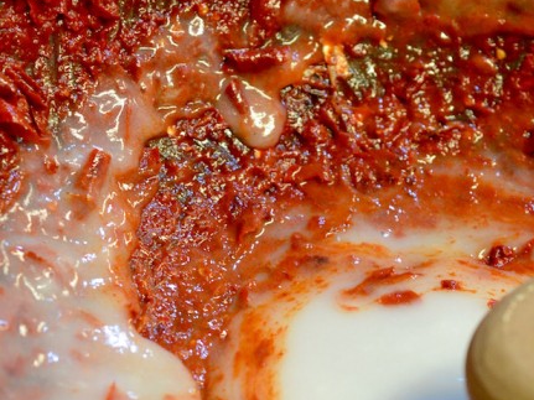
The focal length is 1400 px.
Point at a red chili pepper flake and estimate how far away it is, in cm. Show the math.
Location: (89, 182)
Edge pixels: (77, 218), (102, 151)
Size in pixels = √((102 - 77)² + (218 - 151)²) = 72 px
Physical size ≈ 1.4 cm
Depth = focal length × physical size / size in pixels = 1400 × 1.4 / 72 = 27.2 cm
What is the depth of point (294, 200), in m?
0.29
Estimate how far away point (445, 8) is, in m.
0.30
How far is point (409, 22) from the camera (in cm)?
30.0
